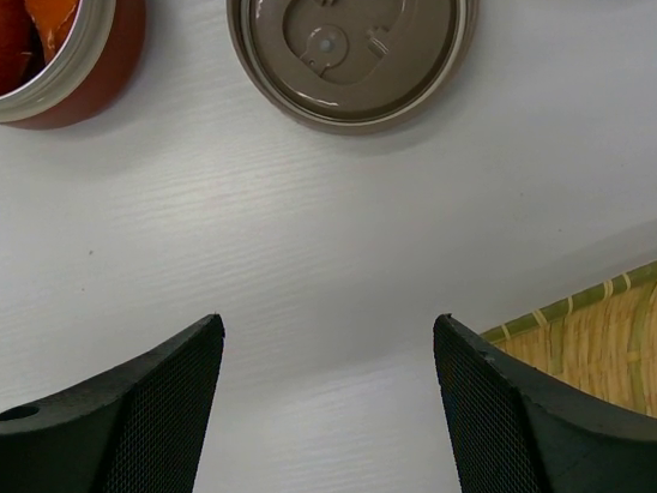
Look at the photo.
How far is pixel x=317, y=298 from where the picture was taken? Use m. Just the number.
=> 0.249
distance from camera to pixel x=227, y=360? Use m. Just the number.
=> 0.255
Out of pixel x=109, y=392 and pixel x=160, y=312, which one is the farther away?
=> pixel x=160, y=312
